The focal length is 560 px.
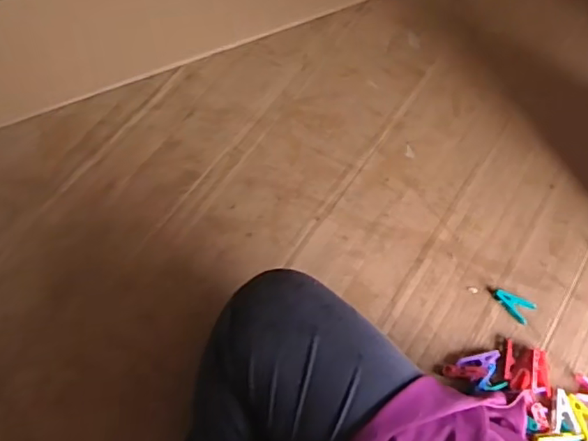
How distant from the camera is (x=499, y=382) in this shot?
658 mm

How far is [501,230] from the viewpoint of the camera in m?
0.762

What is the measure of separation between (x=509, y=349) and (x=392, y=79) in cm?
44.7

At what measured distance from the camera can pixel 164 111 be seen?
0.860m

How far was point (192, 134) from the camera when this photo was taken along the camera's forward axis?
83.8 cm

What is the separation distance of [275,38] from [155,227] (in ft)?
1.237

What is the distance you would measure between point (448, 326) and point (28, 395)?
20.28 inches

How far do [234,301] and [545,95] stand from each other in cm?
59.8

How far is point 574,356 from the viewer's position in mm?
676

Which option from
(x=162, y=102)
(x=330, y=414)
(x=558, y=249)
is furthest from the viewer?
(x=162, y=102)

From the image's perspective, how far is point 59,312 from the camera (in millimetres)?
714

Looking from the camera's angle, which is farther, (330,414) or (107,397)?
(107,397)

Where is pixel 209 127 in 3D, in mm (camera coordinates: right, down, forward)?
(-125, -138, 847)

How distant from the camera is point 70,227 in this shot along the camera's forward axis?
771 mm

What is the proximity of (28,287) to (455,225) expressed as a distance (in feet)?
1.878

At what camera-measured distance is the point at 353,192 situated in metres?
0.793

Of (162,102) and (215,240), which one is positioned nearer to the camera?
(215,240)

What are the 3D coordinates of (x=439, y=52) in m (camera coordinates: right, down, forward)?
(0.235, -0.269, 0.913)

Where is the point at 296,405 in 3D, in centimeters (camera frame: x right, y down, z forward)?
(0.3, 17.0, 50.9)

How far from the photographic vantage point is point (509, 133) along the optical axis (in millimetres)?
837

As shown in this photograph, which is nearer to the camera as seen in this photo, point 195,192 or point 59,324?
point 59,324

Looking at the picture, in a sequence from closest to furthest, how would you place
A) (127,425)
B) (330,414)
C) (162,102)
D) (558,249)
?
(330,414)
(127,425)
(558,249)
(162,102)

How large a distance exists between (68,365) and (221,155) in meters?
0.349
